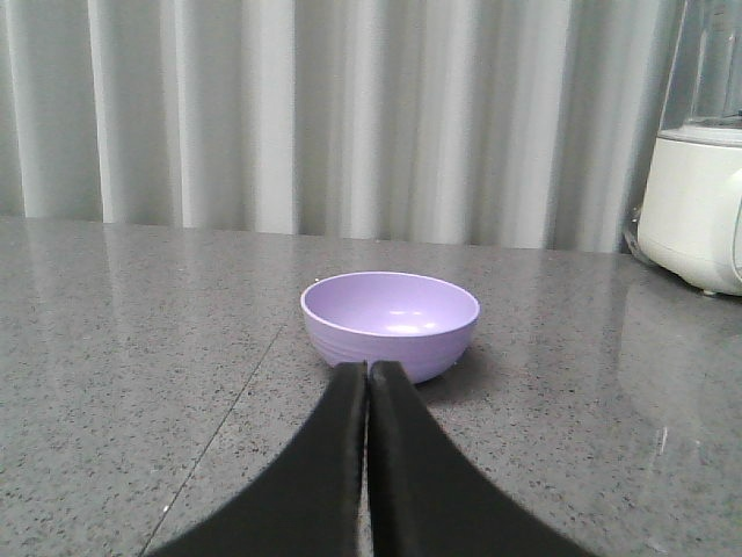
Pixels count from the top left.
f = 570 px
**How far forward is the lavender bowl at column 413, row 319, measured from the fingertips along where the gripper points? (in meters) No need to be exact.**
0.33 meters

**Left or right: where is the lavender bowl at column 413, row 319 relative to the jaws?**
Right

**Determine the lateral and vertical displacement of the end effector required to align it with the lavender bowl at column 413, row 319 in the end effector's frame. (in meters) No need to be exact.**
Right by 0.04 meters, down by 0.15 meters

